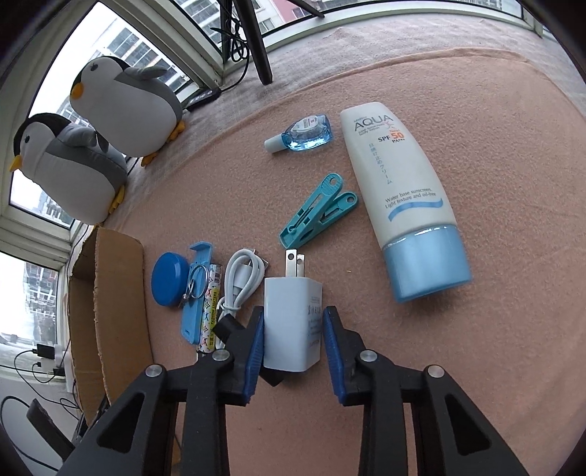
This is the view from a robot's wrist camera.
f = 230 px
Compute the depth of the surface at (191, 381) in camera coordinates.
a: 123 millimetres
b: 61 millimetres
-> b
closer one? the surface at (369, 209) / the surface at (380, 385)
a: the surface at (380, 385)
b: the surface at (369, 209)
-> a
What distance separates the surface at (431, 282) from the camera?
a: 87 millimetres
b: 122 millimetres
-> a
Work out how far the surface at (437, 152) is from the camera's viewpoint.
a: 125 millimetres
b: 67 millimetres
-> a
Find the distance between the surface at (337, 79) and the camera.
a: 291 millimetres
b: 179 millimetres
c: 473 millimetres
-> b
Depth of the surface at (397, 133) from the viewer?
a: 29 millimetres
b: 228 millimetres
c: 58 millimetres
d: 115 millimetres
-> d
